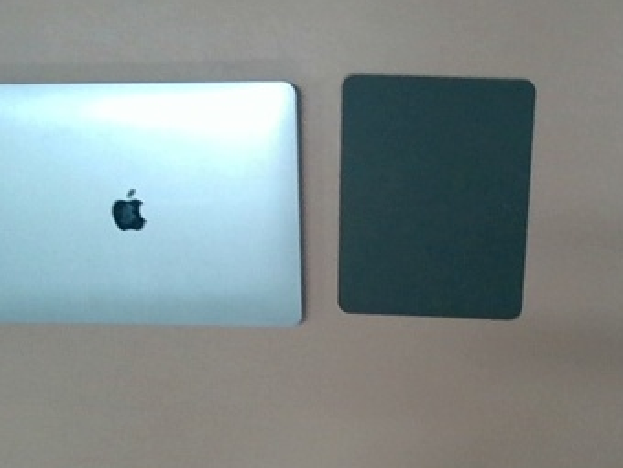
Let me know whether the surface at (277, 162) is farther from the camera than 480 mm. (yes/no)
yes
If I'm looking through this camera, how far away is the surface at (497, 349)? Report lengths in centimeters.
62.2 cm
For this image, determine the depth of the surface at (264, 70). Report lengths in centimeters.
62.0 cm
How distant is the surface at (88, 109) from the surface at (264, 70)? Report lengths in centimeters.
15.5 cm
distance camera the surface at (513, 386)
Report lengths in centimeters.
62.5 cm
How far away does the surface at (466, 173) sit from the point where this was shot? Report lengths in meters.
0.604 m
